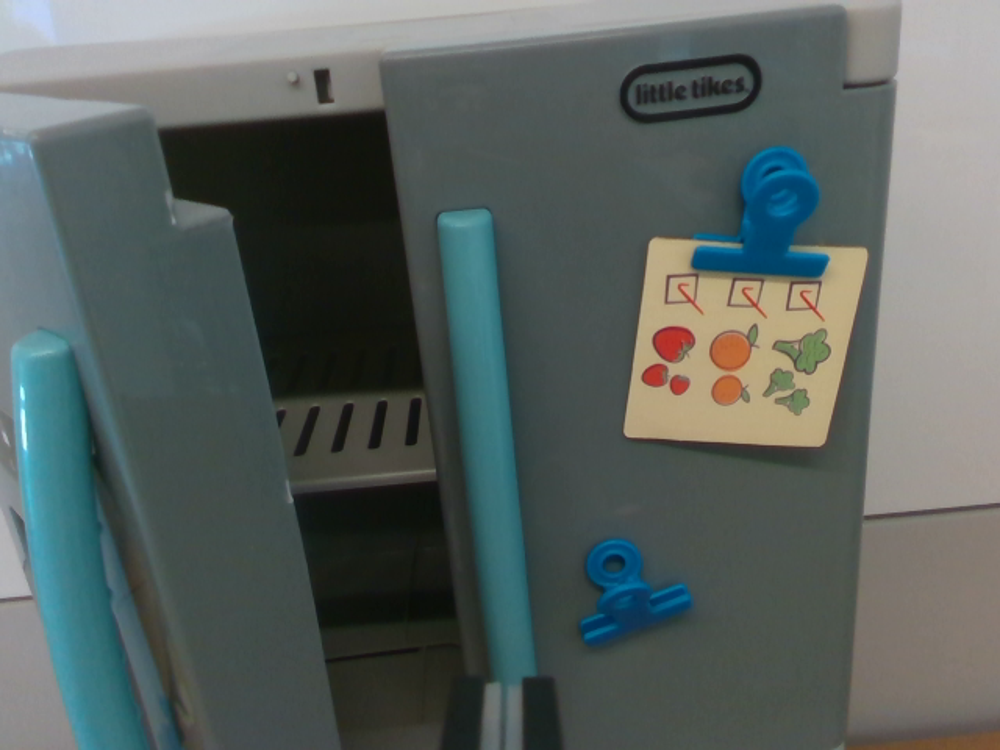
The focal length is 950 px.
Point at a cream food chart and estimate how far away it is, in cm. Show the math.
Pixel: (742, 341)
Edge pixels: (636, 337), (847, 348)
Size in pixels = √((847 - 636)² + (348 - 337)²) = 211 px
Physical size ≈ 7.7 cm
Distance from the camera = focal length · physical size / size in pixels = 950 · 7.7 / 211 = 34.7 cm
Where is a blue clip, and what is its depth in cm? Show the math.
Pixel: (777, 211)
Edge pixels: (759, 272), (768, 148)
Size in pixels = √((768 - 759)² + (272 - 148)²) = 124 px
Physical size ≈ 4.3 cm
Distance from the camera = focal length · physical size / size in pixels = 950 · 4.3 / 124 = 32.9 cm
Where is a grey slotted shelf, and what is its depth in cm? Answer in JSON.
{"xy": [357, 438], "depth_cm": 49.4}
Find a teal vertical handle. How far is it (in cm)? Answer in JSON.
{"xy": [482, 438], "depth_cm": 34.7}
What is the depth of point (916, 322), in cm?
65.4
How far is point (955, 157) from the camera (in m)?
0.611
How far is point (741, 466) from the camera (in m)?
0.379
